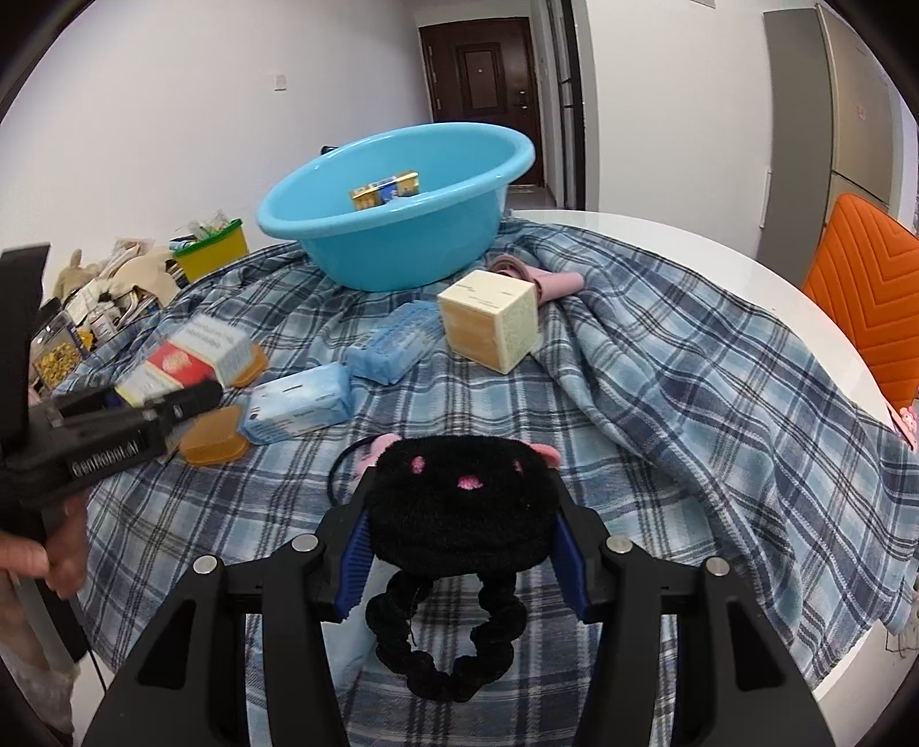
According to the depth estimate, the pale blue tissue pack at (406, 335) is 0.247 metres from the camera.
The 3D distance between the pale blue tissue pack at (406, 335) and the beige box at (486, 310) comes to 0.066 metres.
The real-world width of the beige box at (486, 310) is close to 0.065 metres.
